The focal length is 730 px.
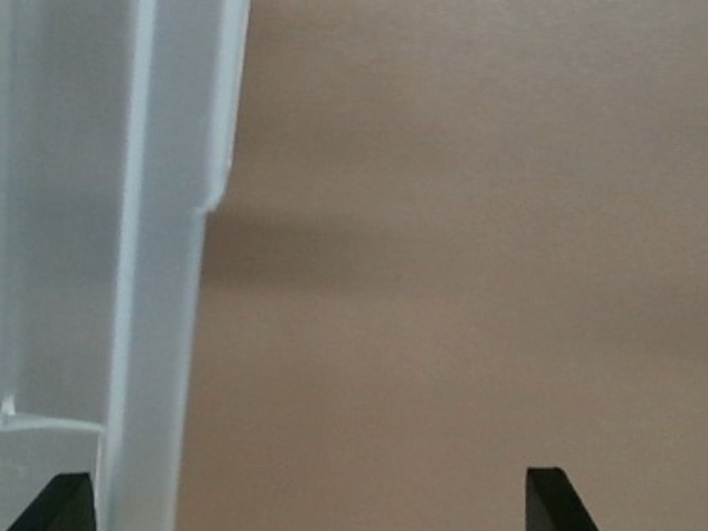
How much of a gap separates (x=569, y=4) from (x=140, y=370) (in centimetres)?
21.6

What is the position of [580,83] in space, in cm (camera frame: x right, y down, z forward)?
(9.5, -7.7, 30.1)

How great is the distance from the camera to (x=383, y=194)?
316 millimetres

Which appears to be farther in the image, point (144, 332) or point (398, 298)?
point (398, 298)

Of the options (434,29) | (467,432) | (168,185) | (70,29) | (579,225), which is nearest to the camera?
(168,185)

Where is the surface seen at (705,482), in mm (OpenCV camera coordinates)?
(176, 109, 370)

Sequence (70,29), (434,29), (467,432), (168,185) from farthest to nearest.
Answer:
(467,432)
(434,29)
(70,29)
(168,185)

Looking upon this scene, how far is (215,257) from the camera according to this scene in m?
0.323

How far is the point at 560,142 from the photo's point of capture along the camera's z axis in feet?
1.015

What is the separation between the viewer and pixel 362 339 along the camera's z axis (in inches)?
13.34

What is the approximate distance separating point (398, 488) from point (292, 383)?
0.077 metres

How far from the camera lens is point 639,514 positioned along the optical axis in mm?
374

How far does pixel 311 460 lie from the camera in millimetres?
359

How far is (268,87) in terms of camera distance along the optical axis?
0.299 metres

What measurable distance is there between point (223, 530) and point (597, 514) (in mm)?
188

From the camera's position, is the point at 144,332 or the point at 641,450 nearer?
the point at 144,332

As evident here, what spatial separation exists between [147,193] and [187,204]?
12 mm

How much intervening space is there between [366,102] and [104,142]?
106 mm

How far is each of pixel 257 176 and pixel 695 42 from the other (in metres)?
0.193

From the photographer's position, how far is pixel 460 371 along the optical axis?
34.6 centimetres

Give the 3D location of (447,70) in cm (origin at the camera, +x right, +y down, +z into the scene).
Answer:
(3.9, -8.1, 29.8)

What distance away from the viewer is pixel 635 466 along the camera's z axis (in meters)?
0.365

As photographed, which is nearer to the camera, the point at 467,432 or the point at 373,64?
the point at 373,64
